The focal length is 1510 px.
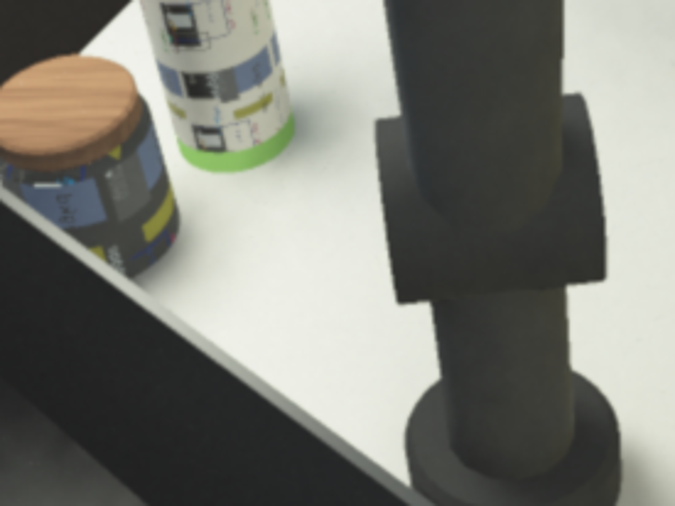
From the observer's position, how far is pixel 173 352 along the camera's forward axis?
53.0 cm

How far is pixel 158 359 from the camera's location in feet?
1.793

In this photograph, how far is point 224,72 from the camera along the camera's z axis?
2.596ft

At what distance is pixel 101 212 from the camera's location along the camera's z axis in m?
0.745

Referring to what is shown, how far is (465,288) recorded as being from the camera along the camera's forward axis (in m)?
0.534

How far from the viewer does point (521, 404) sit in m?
0.587

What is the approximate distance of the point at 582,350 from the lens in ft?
2.330
